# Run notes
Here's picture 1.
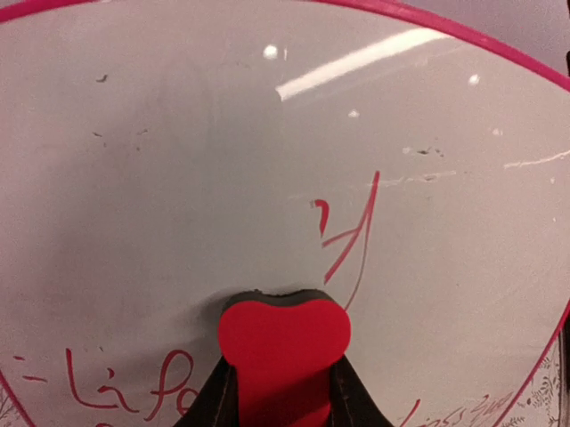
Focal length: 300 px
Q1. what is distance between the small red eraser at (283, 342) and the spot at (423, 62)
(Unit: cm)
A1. 9.3 cm

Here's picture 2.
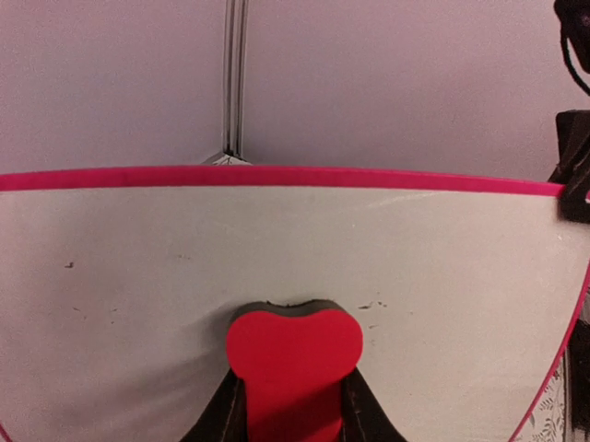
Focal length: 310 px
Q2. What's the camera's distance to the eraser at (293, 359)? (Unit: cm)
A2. 7.9 cm

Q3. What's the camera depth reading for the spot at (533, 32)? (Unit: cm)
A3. 29.5 cm

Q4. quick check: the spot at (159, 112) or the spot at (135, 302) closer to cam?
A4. the spot at (135, 302)

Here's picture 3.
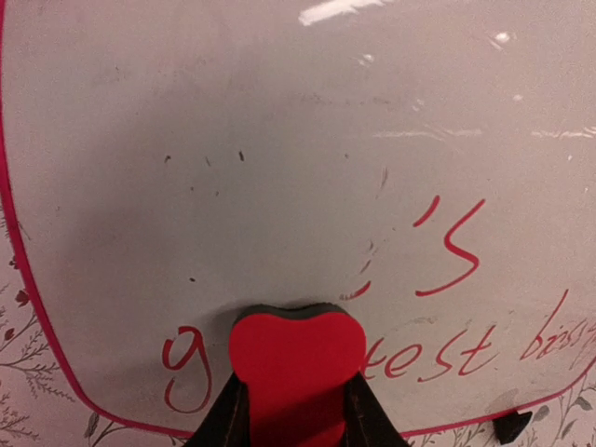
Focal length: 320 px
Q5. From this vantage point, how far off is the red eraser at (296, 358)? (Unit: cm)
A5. 8.0 cm

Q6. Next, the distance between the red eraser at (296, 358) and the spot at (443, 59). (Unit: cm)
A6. 9.2 cm

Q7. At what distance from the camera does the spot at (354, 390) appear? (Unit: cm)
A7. 7.5 cm

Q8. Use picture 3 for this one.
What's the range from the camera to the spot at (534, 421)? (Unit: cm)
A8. 16.7 cm

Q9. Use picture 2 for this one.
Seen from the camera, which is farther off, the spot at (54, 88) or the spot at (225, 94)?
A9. the spot at (225, 94)

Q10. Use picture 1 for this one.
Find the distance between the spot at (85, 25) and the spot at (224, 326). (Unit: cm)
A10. 9.7 cm

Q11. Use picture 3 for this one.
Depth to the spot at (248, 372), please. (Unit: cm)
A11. 7.9 cm

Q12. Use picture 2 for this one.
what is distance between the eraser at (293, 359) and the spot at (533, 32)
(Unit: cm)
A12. 49.6 cm

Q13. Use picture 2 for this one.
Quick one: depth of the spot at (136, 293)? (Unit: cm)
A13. 9.2 cm

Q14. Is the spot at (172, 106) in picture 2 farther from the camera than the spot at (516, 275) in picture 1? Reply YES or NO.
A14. YES

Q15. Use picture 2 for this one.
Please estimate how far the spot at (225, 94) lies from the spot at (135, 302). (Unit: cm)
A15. 58.9 cm

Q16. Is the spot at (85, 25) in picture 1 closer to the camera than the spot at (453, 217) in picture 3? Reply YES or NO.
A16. YES

